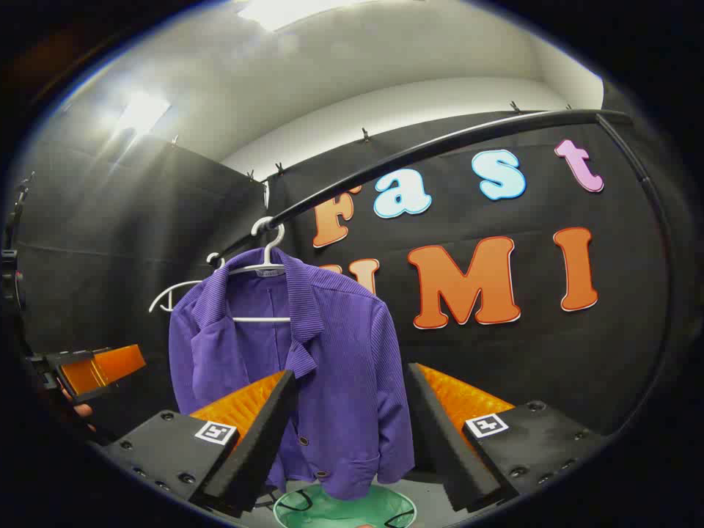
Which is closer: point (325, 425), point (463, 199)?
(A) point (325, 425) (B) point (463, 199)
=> (A) point (325, 425)
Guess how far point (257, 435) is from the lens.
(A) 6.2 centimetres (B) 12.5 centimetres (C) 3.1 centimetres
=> (A) 6.2 centimetres
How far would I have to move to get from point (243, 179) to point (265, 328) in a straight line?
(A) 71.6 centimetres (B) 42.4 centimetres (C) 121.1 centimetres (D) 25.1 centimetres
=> (C) 121.1 centimetres
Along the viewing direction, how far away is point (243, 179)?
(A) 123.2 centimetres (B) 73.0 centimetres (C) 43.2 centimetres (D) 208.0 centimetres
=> (A) 123.2 centimetres
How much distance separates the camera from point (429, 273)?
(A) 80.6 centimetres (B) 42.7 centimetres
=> (A) 80.6 centimetres
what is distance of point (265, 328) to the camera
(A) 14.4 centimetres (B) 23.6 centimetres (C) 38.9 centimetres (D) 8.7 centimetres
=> (C) 38.9 centimetres
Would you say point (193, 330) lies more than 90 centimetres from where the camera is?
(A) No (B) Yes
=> (A) No
